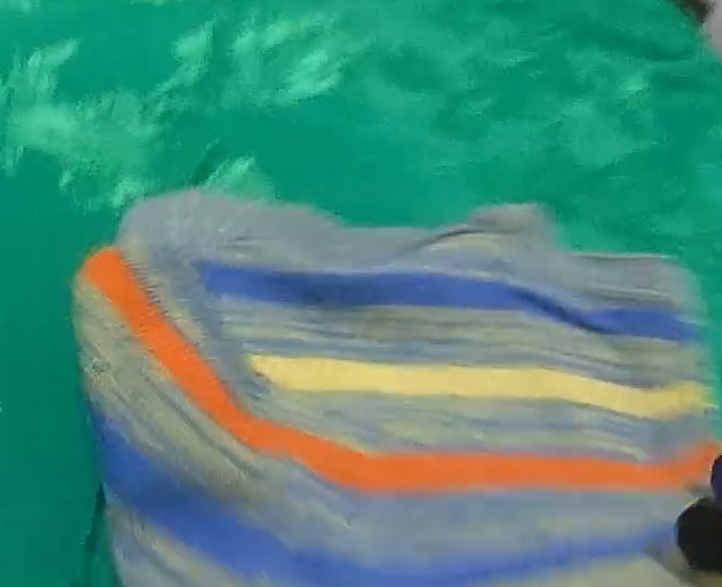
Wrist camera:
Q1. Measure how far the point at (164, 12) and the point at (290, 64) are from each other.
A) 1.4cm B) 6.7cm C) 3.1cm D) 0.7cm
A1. B

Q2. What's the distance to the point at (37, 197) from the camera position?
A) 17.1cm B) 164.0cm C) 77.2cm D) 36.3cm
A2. A

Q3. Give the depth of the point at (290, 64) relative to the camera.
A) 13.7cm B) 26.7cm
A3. B

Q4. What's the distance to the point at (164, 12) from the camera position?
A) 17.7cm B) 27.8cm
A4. B

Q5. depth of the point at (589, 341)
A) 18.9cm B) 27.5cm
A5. A

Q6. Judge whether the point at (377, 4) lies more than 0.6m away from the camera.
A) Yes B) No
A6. B

